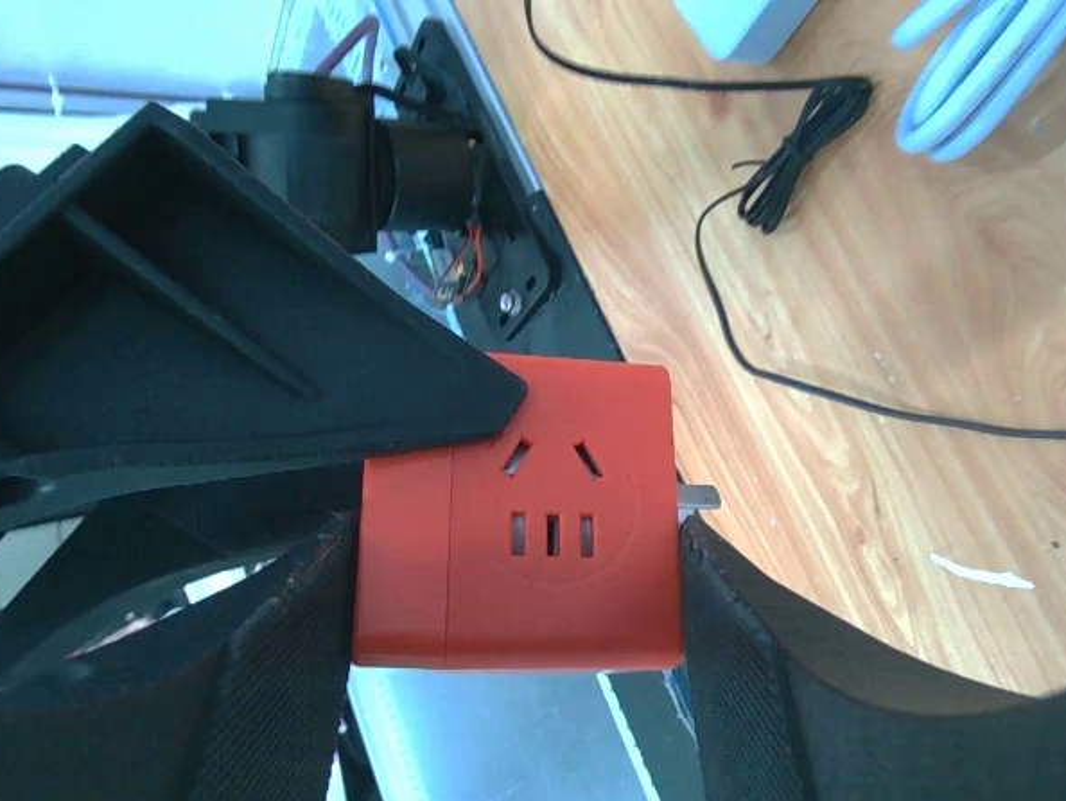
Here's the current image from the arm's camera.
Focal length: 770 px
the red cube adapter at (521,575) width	2.2 inches
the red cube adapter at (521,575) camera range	5.2 inches
